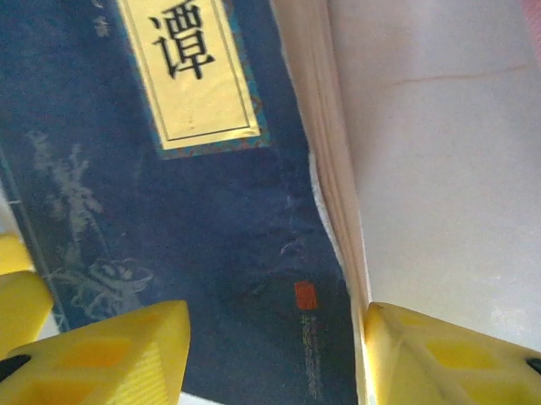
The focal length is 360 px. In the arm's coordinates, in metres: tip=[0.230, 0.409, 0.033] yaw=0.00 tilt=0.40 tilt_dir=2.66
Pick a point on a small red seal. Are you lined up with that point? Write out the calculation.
Small red seal: at (305, 295)
Spot straight below the gripper: (285, 306)
Offset right in the image ≈ 0.006 m
Offset up in the image ≈ 0.005 m
Image right, in the arm's axes = (cos(yaw), sin(yaw)) = (cos(0.00), sin(0.00)) = (1.000, 0.000)
Image up, in the arm's axes = (-sin(yaw), cos(yaw)) = (0.000, 1.000)
Move = offset right × image right + offset up × image up = 0.006 × (1.000, 0.000) + 0.005 × (0.000, 1.000) = (0.006, 0.005) m
Target = tip + move = (0.230, 0.409) + (0.006, 0.005) = (0.236, 0.414) m
Length of the move = √(0.006² + 0.005²) = 0.008 m
Lined up (within 0.02 m)? 0.008 < 0.02, so yes
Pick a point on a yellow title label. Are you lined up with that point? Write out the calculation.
Yellow title label: at (188, 54)
Spot straight below the gripper: (285, 306)
Offset right in the image ≈ -0.025 m
Offset up in the image ≈ 0.067 m
Image right, in the arm's axes = (cos(yaw), sin(yaw)) = (cos(0.00), sin(0.00)) = (1.000, 0.000)
Image up, in the arm's axes = (-sin(yaw), cos(yaw)) = (0.000, 1.000)
Move = offset right × image right + offset up × image up = -0.025 × (1.000, 0.000) + 0.067 × (0.000, 1.000) = (-0.025, 0.067) m
Target = tip + move = (0.230, 0.409) + (-0.025, 0.067) = (0.205, 0.476) m
Length of the move = √((-0.025)² + 0.067²) = 0.072 m
Lined up (within 0.02 m)? 0.072 ≥ 0.02, so no
